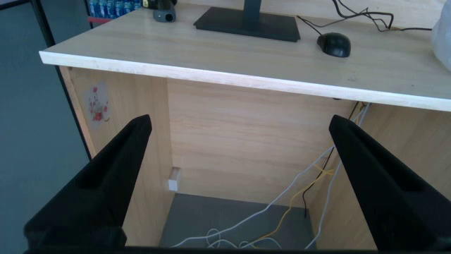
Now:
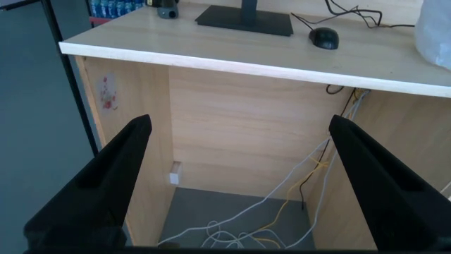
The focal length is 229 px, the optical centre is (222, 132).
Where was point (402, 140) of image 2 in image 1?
[415, 151]
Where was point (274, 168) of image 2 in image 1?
[276, 175]
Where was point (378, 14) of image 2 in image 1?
[389, 17]
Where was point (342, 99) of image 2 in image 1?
[349, 105]
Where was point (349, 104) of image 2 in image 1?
[355, 110]
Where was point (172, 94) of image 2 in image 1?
[170, 99]
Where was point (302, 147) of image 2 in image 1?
[306, 154]
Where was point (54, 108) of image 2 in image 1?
[51, 110]
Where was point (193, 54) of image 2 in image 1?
[190, 65]
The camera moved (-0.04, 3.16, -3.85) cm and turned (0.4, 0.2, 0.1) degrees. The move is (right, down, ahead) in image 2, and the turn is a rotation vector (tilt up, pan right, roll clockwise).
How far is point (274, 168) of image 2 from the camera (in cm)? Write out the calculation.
Same point in image 1: (276, 175)
Lens distortion: small
With the camera's turn undone = (276, 175) rotated by (-0.4, -0.2, -0.1) degrees = (275, 177)
Parallax in y = 177 − 168 = 9 px, too small to triangulate
Estimated depth ≈ 109.6 cm
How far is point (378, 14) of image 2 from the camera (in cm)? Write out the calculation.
Same point in image 1: (389, 17)
Lens distortion: small
With the camera's turn undone = (389, 17) rotated by (-0.4, -0.2, -0.1) degrees = (387, 19)
Parallax in x = 387 − 378 = 9 px, too small to triangulate
Estimated depth ≈ 66.2 cm
